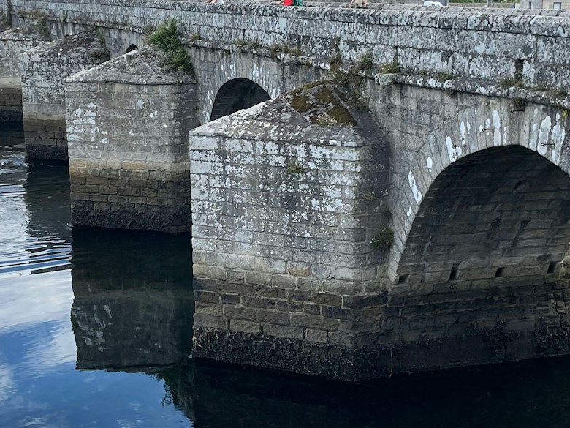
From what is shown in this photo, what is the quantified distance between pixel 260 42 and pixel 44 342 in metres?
6.97

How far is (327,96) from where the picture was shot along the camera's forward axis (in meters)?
16.0

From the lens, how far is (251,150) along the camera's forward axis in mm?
15861

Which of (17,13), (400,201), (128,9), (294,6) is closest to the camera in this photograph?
(400,201)

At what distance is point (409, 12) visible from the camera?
577 inches

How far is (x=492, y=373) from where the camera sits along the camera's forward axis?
1617cm

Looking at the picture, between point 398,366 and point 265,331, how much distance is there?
2.13 metres

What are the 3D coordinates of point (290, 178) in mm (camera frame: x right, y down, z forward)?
(84, -537, 15709)

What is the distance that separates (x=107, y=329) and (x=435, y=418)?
7.21m

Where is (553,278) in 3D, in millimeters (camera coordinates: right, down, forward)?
(4202, 1001, 16207)

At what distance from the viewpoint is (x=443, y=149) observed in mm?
13606

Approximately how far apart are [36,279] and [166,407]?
6.58 meters

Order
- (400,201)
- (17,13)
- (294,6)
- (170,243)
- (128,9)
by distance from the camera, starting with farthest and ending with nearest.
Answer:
1. (17,13)
2. (128,9)
3. (170,243)
4. (294,6)
5. (400,201)

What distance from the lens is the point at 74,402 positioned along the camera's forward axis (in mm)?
16388

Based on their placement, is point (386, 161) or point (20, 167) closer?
point (386, 161)

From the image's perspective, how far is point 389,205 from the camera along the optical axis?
15.4 m

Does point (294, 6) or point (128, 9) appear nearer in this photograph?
point (294, 6)

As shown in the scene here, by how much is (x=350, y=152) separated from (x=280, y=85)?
4.65m

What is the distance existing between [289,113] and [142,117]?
8959 mm

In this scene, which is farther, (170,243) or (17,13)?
(17,13)

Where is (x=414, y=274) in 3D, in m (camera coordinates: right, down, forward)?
(1.93, 0.90, 15.45)

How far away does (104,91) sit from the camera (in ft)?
80.0

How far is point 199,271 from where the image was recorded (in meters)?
16.6
